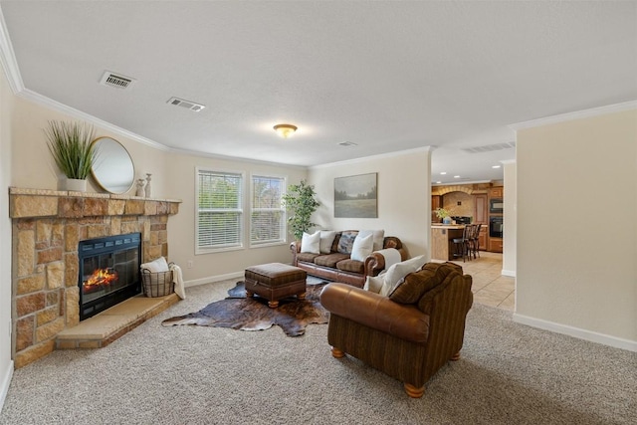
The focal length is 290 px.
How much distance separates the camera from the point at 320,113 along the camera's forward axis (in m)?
3.15

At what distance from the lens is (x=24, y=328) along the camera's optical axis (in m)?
2.50

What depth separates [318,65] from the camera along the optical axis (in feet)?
6.89

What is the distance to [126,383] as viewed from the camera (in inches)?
87.5

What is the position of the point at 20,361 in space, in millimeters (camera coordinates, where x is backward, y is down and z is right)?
(-2426, 1257, -2509)

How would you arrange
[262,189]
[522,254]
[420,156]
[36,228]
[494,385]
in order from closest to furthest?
1. [494,385]
2. [36,228]
3. [522,254]
4. [420,156]
5. [262,189]

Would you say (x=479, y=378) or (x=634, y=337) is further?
(x=634, y=337)

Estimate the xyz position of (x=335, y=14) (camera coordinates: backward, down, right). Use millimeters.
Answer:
(-1558, -1070, 94)

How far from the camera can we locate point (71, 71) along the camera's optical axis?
2209mm

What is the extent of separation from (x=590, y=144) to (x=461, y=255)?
5.69 m

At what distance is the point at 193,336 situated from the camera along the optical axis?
10.0ft

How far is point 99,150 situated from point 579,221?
5490mm

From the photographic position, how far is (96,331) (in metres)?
2.83

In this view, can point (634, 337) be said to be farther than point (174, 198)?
No

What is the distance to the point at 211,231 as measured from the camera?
5.40m

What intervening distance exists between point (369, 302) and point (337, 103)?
189 cm

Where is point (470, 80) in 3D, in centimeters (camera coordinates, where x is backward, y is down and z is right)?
(-233, -107, 123)

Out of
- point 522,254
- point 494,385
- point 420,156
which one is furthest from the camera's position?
point 420,156

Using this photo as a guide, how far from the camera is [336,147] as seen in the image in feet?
15.8

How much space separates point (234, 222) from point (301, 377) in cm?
389

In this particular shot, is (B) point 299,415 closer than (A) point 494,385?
Yes

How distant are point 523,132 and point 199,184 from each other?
16.3ft

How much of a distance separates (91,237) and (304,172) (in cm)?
441
